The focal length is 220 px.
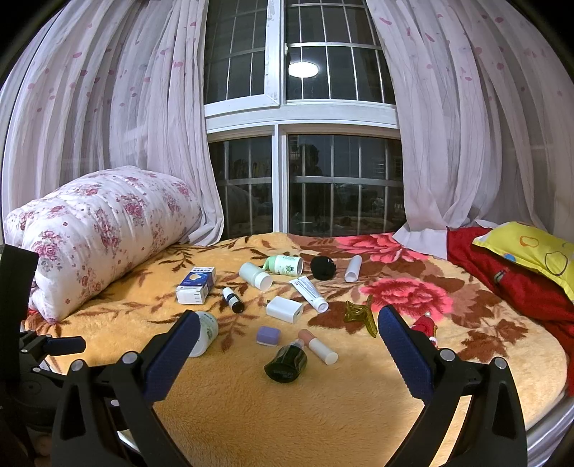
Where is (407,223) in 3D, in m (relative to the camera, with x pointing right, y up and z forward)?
(0.406, 0.089, 0.679)

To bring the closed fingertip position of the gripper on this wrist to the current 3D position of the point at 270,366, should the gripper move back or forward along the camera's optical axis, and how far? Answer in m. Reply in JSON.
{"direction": "forward", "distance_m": 0.069}

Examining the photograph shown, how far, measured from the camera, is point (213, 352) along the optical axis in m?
0.243

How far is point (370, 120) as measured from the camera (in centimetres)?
58.0

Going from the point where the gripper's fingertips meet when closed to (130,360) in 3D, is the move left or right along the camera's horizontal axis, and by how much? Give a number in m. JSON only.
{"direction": "left", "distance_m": 0.060}

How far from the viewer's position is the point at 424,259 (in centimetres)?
54.8

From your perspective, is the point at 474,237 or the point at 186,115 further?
the point at 186,115

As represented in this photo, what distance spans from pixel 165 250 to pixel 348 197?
690 millimetres

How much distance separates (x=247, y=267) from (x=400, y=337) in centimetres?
40.3

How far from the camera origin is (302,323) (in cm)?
34.9

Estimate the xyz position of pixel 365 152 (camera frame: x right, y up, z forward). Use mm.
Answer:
(292, 373, 757)

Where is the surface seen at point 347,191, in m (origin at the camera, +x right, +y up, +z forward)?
(0.226, 0.222, 0.813)

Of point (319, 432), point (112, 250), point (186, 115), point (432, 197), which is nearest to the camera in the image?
point (319, 432)

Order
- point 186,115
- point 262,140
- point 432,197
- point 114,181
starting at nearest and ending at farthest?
point 114,181, point 432,197, point 186,115, point 262,140

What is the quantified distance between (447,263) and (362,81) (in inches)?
29.51

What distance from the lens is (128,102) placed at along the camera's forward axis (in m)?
0.611

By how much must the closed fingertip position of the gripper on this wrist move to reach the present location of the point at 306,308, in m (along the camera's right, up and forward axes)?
(0.030, -0.070, 0.258)

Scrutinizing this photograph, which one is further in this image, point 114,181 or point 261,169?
point 261,169

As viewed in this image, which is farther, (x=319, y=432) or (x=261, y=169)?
(x=261, y=169)

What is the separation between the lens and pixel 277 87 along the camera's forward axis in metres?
0.580

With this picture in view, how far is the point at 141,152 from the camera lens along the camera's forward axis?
69.3cm

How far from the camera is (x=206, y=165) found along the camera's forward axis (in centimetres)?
69.2

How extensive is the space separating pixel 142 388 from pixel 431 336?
286 mm

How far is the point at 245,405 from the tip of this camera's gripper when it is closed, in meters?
0.120

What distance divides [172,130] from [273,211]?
504 mm

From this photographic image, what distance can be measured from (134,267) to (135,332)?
32.6cm

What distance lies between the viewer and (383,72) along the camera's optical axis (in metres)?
0.633
